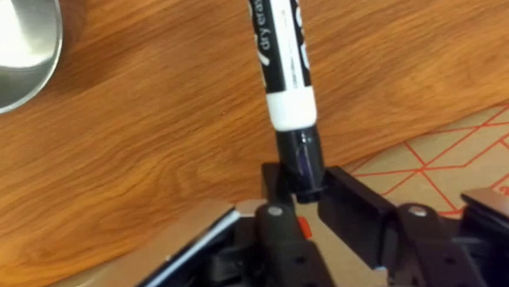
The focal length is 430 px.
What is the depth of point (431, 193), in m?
0.26
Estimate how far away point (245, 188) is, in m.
0.32
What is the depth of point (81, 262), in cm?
33.9
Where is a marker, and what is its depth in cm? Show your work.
Location: (286, 81)
Opposite edges: (262, 67), (307, 59)
Size in pixels = √((307 - 262)² + (67 - 59)²) = 46 px
Actual size ≈ 1.6 cm
Depth = focal length × actual size / size in pixels = 430 × 1.6 / 46 = 15.0 cm
